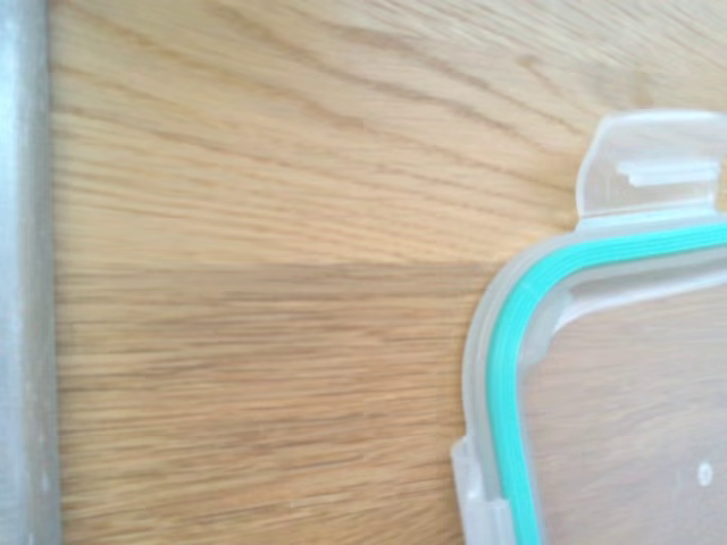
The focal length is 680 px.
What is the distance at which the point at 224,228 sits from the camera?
128 mm

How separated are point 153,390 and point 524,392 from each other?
83mm

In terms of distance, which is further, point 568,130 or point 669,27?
point 669,27

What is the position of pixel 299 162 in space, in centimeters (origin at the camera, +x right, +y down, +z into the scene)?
(-1.5, -2.3, 13.6)

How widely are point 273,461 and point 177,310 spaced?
0.034 metres

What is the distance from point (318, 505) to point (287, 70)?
86mm

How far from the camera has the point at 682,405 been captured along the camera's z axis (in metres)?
0.181

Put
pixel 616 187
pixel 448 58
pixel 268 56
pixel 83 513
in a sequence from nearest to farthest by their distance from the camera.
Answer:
pixel 83 513 → pixel 268 56 → pixel 448 58 → pixel 616 187

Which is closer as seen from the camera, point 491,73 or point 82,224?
point 82,224

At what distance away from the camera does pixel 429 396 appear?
146 mm

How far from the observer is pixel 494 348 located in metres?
0.154

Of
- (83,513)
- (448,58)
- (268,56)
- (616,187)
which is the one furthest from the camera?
(616,187)

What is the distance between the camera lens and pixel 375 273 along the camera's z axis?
0.142 m

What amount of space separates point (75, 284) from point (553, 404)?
0.107 metres

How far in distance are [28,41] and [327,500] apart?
97 mm

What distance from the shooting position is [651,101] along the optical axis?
7.32 inches

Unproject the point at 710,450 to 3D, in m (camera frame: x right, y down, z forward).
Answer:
(0.090, 0.047, 0.184)

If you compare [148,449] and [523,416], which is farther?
[523,416]

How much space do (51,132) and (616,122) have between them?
0.135 metres

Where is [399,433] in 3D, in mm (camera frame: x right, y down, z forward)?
(5, 33, 141)

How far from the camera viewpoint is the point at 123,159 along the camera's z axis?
121 mm

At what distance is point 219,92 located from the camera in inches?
5.12

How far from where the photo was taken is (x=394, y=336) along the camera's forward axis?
143mm
